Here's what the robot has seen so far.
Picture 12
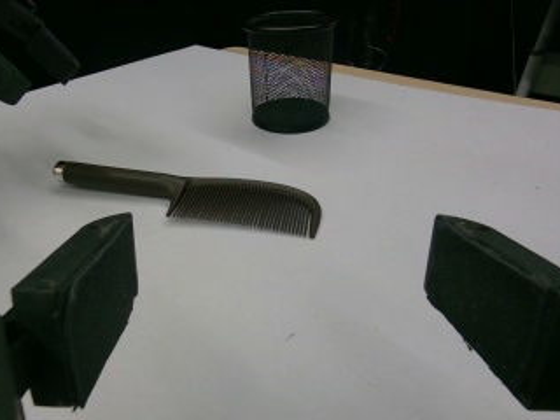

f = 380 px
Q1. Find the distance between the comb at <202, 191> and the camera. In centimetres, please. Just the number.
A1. 28.4

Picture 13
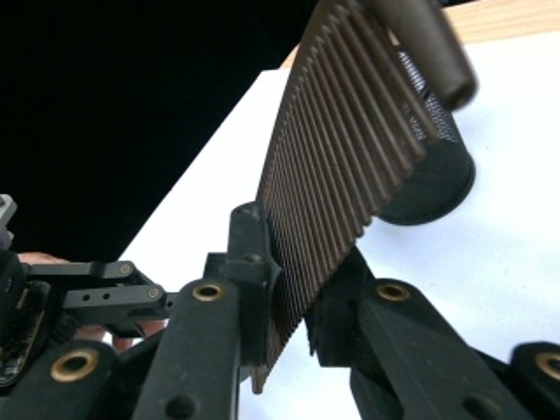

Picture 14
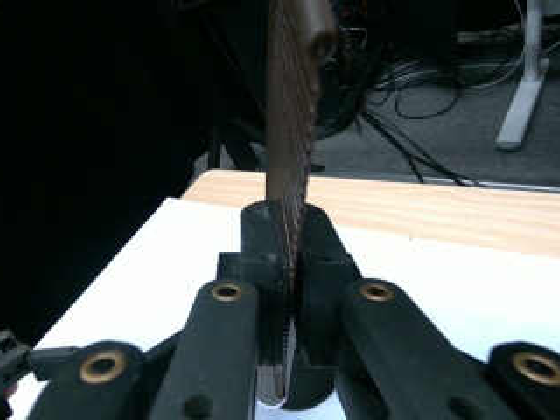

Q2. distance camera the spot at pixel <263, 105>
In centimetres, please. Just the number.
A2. 157.9

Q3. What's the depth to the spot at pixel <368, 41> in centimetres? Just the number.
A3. 185.9

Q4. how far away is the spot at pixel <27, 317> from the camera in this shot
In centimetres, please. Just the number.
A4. 108.2

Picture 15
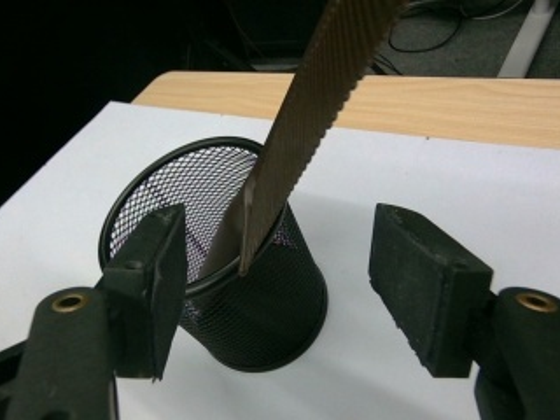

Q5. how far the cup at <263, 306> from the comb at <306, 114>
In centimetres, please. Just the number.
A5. 10.1

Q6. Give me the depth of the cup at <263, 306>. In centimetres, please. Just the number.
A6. 16.9

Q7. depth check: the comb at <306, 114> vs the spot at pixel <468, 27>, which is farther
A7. spot at pixel <468, 27>

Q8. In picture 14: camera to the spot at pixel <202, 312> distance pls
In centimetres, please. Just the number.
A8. 6.5

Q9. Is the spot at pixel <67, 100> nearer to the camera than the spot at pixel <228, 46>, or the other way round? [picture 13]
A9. spot at pixel <67, 100>

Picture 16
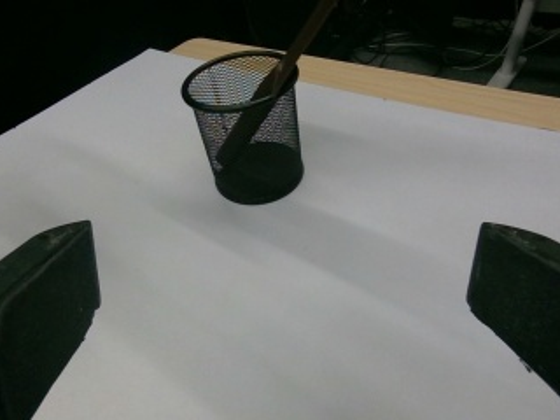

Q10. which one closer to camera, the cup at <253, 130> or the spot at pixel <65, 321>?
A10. spot at pixel <65, 321>

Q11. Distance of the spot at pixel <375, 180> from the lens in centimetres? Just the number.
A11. 33.3

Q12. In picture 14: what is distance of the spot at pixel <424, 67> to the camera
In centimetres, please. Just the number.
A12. 184.2

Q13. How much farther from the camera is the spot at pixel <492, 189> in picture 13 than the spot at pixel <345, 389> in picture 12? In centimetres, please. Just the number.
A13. 10.2

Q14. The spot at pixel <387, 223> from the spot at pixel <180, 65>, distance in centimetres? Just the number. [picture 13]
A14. 114.0

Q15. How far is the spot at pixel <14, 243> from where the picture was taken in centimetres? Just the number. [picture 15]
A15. 35.1

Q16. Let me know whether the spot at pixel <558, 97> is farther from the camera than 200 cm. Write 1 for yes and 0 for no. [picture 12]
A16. 0

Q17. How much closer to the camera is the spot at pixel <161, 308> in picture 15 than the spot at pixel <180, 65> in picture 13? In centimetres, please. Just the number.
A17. 117.2

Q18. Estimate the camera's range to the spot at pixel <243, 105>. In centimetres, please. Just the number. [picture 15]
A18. 41.7

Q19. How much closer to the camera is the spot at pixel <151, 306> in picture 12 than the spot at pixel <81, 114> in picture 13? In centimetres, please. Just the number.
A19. 84.5

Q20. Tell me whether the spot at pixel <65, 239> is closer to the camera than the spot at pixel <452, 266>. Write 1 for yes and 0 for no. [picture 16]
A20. 1

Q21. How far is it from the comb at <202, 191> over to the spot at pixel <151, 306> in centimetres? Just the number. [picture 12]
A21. 10.3

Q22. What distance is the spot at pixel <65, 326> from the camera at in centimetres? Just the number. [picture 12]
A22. 6.1

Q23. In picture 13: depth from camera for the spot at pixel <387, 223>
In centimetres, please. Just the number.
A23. 30.7

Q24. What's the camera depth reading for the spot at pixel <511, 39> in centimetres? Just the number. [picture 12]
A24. 167.9

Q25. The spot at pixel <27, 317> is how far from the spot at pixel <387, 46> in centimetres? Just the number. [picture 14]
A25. 190.1

